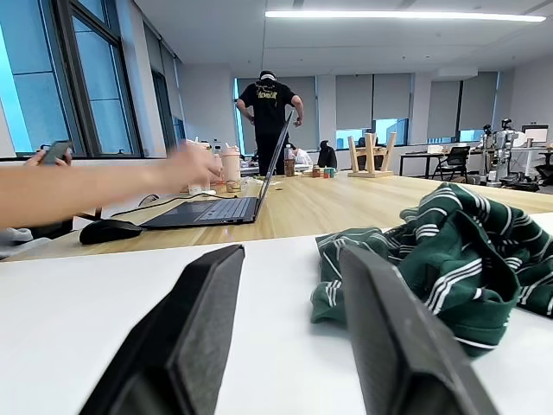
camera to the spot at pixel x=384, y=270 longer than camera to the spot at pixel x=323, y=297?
Nope.
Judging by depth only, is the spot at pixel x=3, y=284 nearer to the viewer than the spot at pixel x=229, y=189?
Yep.
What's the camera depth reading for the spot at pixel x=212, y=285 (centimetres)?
~7 cm.
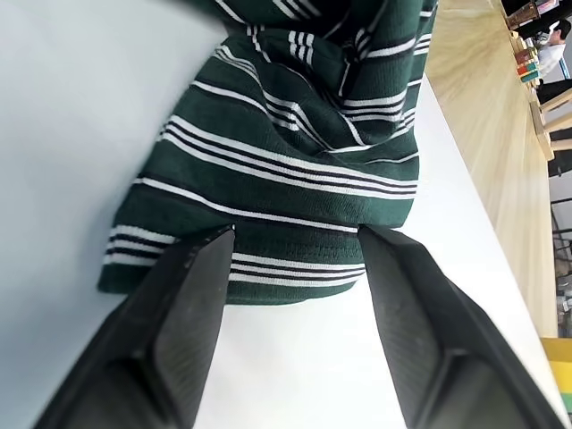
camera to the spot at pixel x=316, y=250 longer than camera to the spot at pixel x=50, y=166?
Yep.
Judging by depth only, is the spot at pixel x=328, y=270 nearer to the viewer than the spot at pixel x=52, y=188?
Nope.
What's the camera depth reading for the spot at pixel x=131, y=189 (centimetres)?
~9 cm.
